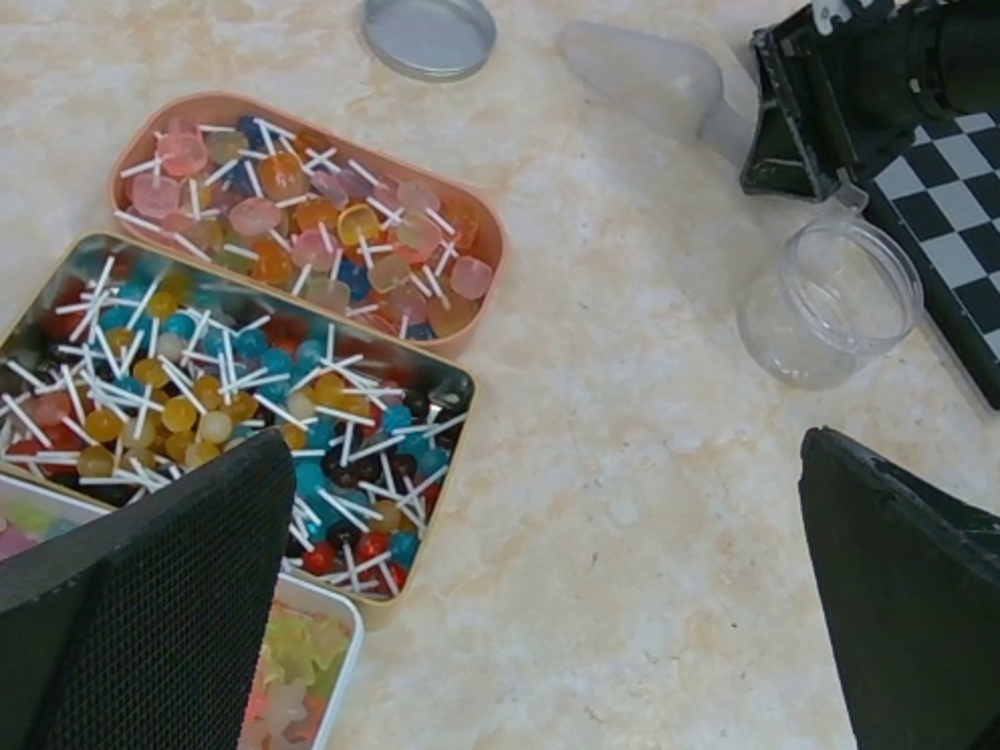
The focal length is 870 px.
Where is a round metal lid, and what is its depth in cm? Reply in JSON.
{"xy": [428, 25], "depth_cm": 56.9}
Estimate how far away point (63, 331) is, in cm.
38.0
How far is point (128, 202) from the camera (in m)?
0.409
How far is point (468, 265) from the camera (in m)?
0.450
